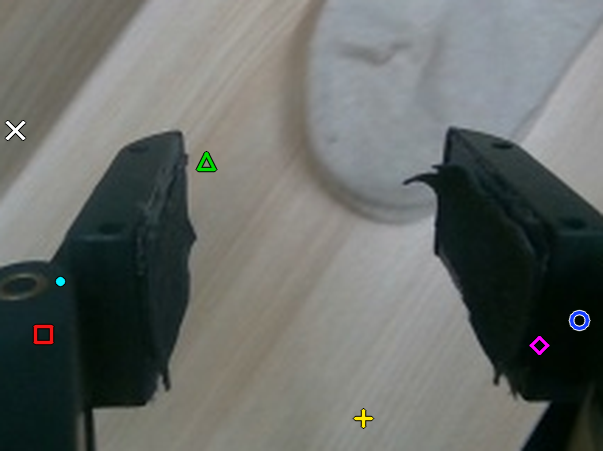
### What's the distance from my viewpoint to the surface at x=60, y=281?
2.9 in

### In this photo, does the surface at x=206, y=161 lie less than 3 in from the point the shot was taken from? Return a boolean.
False

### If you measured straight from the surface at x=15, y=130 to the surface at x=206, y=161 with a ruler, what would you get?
2.2 in

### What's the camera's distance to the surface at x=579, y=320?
3.3 in

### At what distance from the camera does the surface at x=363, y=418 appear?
7.5 in

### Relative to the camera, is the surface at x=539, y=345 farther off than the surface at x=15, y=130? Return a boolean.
False

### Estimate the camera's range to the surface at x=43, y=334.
2.6 in

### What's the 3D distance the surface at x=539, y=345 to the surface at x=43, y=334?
2.5 in

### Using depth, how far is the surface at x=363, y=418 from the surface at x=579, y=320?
4.7 in

